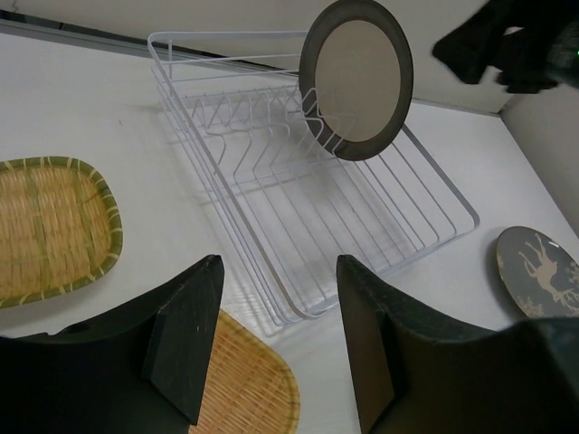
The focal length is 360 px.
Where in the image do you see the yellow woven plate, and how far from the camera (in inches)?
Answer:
[245, 390], 14.0 inches
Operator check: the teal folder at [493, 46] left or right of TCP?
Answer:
No teal folder in this image
